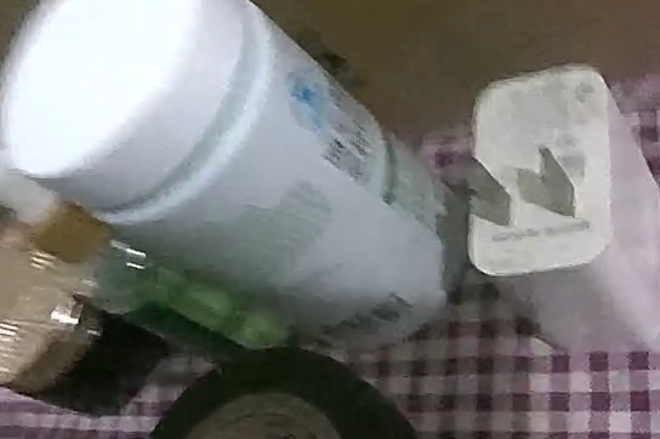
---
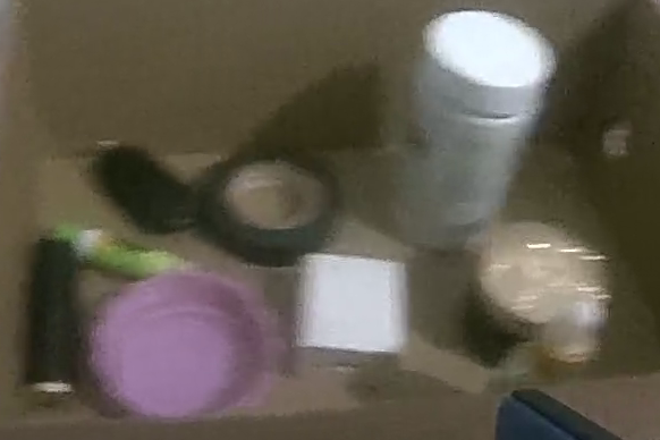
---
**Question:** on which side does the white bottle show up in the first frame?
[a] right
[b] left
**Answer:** [b] left

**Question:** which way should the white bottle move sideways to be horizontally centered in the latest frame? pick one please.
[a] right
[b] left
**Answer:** [b] left

